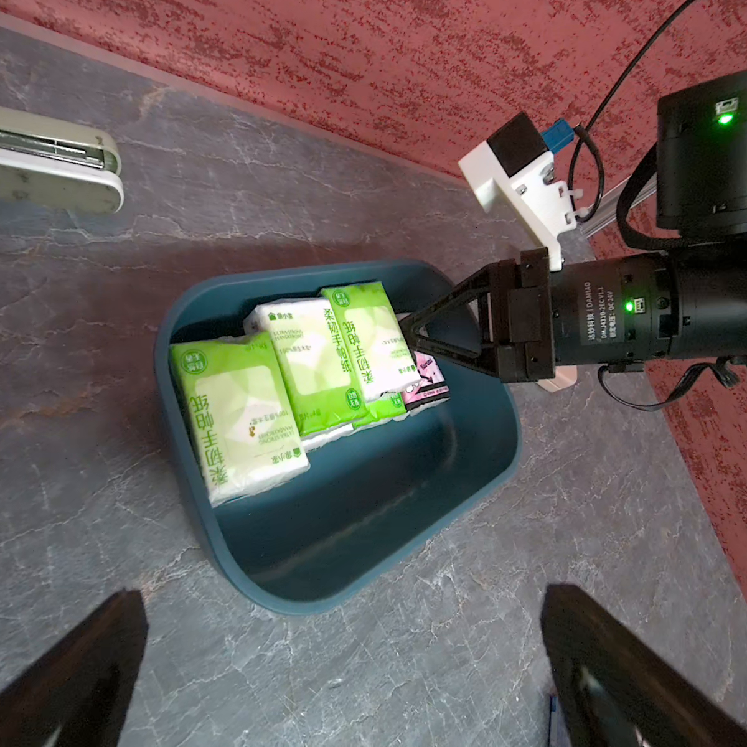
(1) Would pushing the green-and-white packet at pixel [380, 356] to the right, as seen from the camera, move it toward the green packet at pixel [231, 390]?
(a) no (b) yes
Solution: a
(2) From the point of view of a person staring straight into this camera, is the green packet at pixel [231, 390] toward their right or left?
(a) right (b) left
Solution: a
